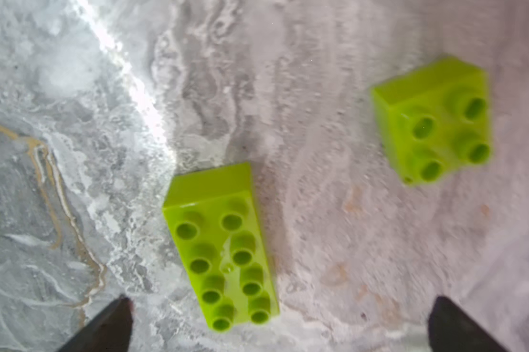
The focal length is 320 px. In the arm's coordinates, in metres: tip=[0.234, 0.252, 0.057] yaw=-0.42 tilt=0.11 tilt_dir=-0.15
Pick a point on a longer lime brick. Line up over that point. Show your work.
Longer lime brick: at (209, 206)
Going straight down, the gripper lands at: (265, 207)
Gap right in the picture ≈ -0.022 m
Gap up in the picture ≈ 0.017 m
Picture right, in the arm's axes = (cos(yaw), sin(yaw)) = (cos(-0.42), sin(-0.42)) = (0.913, -0.408)
Picture up, in the arm's axes = (-sin(yaw), cos(yaw)) = (0.408, 0.913)
Move = gap right × picture right + gap up × picture up = -0.022 × (0.913, -0.408) + 0.017 × (0.408, 0.913) = (-0.013, 0.024) m
Target = tip + move = (0.234, 0.252) + (-0.013, 0.024) = (0.221, 0.276) m
Distance to move = √((-0.013)² + 0.024²) = 0.027 m
Already lined up (within 0.02 m)? 0.027 ≥ 0.02, so no
